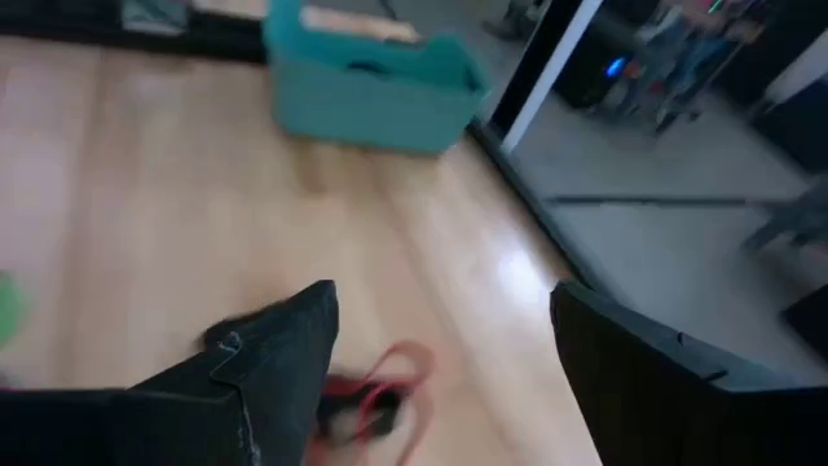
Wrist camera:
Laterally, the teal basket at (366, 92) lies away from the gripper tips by 48 mm left.
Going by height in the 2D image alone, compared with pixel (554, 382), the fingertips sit higher.
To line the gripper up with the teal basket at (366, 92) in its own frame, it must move 41 mm up.
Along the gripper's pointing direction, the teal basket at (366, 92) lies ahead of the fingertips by 264 mm.
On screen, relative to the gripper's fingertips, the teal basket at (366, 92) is higher.
